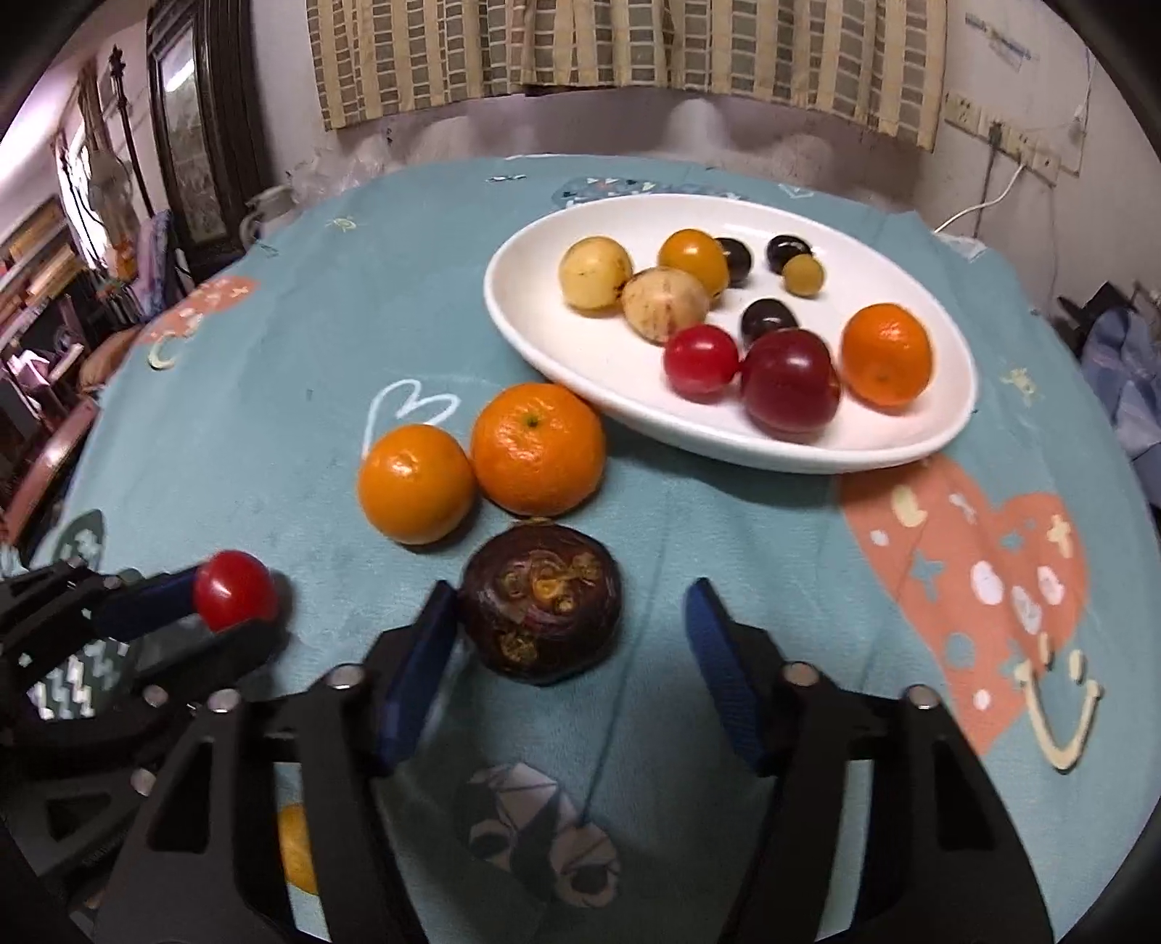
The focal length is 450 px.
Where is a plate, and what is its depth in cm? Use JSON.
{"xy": [599, 359], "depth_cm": 19.5}
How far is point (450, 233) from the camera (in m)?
0.316
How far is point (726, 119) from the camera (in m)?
0.675
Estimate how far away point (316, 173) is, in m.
0.754
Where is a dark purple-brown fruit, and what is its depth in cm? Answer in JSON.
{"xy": [542, 588], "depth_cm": 11.2}
